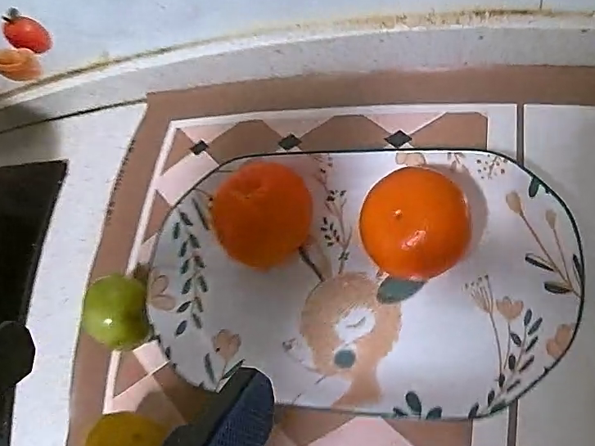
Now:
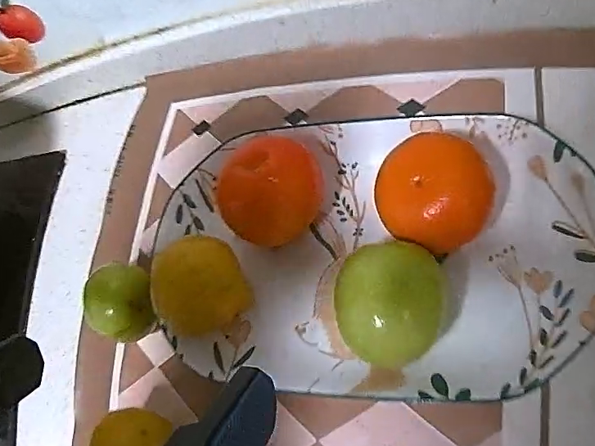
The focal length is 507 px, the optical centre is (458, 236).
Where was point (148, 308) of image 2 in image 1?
[144, 319]
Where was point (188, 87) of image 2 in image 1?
[188, 106]
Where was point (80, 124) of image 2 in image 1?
[82, 135]
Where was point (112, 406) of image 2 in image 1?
[106, 409]
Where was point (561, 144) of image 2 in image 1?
[536, 180]
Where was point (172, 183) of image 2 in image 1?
[170, 200]
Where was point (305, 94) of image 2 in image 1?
[299, 120]
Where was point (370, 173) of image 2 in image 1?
[356, 202]
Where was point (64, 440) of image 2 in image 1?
[58, 442]
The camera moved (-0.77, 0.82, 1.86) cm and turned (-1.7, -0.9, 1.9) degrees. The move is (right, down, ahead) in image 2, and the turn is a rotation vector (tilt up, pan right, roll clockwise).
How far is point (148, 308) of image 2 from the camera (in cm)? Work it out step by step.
In image 1: (144, 319)
Lens distortion: too large to triangulate
Estimated depth ≈ 27.0 cm
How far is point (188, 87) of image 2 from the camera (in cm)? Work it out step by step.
In image 1: (188, 106)
Lens distortion: too large to triangulate
Estimated depth ≈ 36.2 cm
